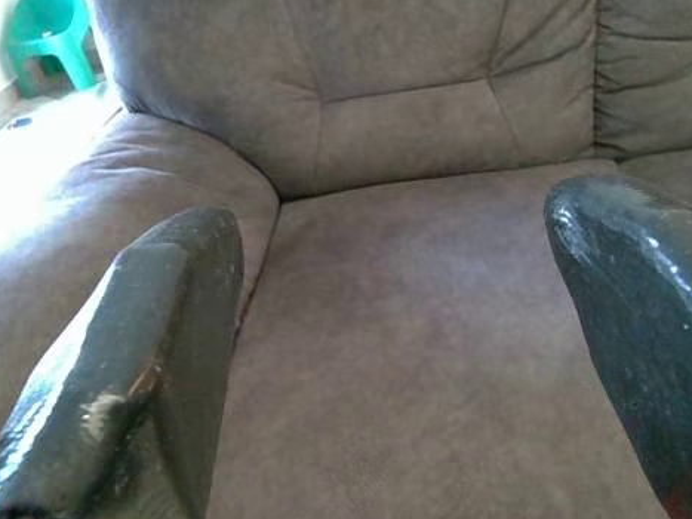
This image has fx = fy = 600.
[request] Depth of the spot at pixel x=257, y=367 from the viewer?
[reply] The spot at pixel x=257, y=367 sits about 58.4cm away.
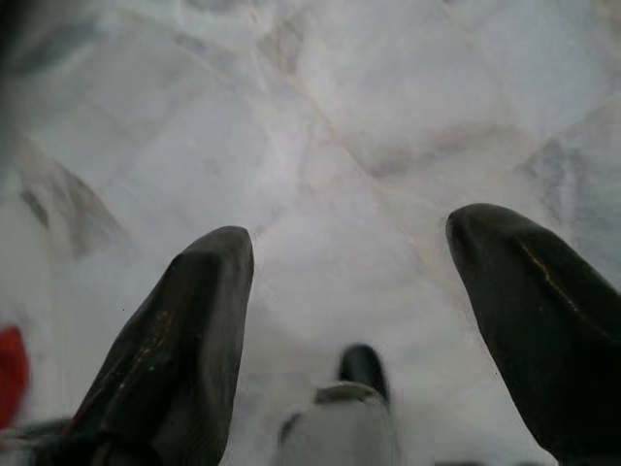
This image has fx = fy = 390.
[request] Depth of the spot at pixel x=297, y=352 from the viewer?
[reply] The spot at pixel x=297, y=352 sits about 64.6cm away.
